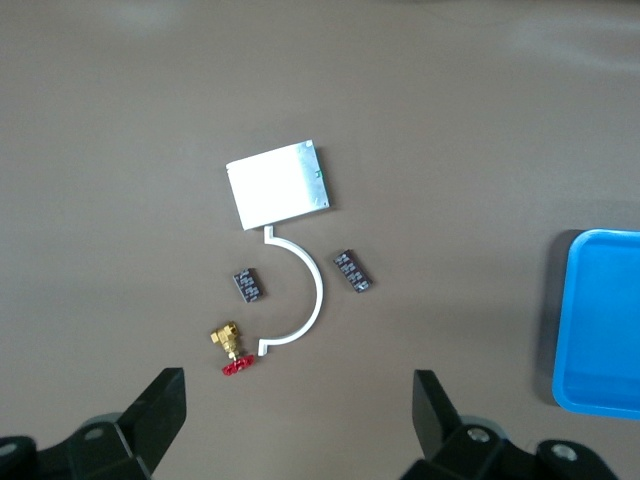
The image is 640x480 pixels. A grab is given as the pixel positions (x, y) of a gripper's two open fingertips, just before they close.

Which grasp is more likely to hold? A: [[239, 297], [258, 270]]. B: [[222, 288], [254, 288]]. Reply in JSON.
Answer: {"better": "A", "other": "finger_hits_object"}

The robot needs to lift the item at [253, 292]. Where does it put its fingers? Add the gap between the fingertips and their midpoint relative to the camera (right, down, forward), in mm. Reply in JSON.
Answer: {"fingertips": [[236, 292], [262, 277]], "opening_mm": 48, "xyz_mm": [-114, 63, 601]}

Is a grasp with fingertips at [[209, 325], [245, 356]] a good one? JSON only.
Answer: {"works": false, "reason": "finger_hits_object"}

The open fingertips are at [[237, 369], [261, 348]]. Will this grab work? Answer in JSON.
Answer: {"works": false, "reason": "finger_hits_object"}

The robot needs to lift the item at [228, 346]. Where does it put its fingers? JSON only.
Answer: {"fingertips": [[222, 350], [245, 340]]}

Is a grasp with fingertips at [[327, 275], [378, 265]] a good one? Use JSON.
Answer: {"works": true}

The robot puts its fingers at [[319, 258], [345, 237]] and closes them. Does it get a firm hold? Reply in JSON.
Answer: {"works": false, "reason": "misses"}

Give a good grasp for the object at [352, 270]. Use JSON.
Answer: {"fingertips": [[340, 279], [364, 261]]}

